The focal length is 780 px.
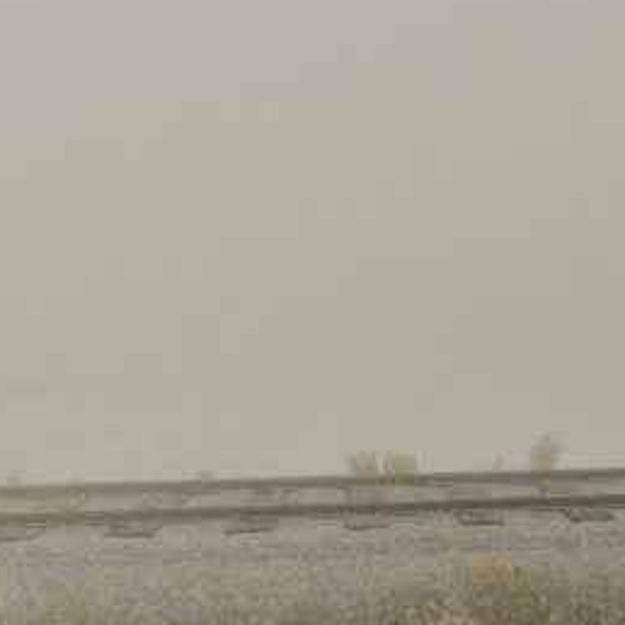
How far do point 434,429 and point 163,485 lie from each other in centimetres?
1421

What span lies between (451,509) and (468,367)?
3464 centimetres

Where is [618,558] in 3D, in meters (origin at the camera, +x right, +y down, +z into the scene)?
(3.42, 2.75, 7.94)

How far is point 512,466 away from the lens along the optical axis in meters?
18.3

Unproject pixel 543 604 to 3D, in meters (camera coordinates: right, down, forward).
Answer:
(2.38, 3.03, 7.38)

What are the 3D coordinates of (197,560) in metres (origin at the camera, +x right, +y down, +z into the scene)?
(-1.28, 2.87, 8.73)

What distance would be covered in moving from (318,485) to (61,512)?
3415 millimetres

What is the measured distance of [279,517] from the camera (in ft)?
31.6

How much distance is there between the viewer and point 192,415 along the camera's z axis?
2753 cm

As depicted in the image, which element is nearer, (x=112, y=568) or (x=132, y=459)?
(x=112, y=568)

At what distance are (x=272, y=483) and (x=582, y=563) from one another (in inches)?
192

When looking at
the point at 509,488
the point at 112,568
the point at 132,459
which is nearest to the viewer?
the point at 112,568

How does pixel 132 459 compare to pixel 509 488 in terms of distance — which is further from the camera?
pixel 132 459

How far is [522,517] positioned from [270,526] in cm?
316

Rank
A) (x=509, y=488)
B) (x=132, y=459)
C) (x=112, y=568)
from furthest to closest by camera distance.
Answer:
(x=132, y=459) > (x=509, y=488) > (x=112, y=568)

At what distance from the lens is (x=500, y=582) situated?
7.64 m

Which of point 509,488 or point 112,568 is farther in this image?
point 509,488

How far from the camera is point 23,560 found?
8.97 m

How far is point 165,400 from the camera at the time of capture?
3105cm

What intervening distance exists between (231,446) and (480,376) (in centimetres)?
1885
